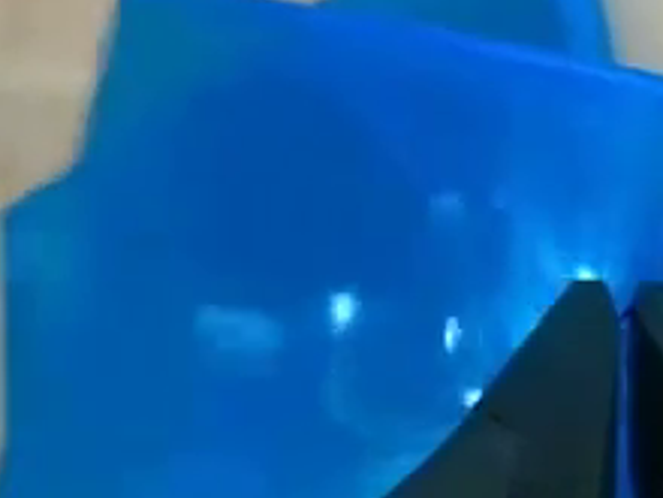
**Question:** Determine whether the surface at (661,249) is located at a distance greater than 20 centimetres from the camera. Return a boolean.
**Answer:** False

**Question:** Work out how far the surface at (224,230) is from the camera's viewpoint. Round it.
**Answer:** ~0.19 metres.

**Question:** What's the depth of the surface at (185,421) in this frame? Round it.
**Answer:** ~0.20 metres.

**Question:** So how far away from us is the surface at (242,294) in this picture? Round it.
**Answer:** ~0.19 metres.

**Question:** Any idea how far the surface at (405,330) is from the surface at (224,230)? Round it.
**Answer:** ~0.05 metres.

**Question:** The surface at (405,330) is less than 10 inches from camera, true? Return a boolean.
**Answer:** True

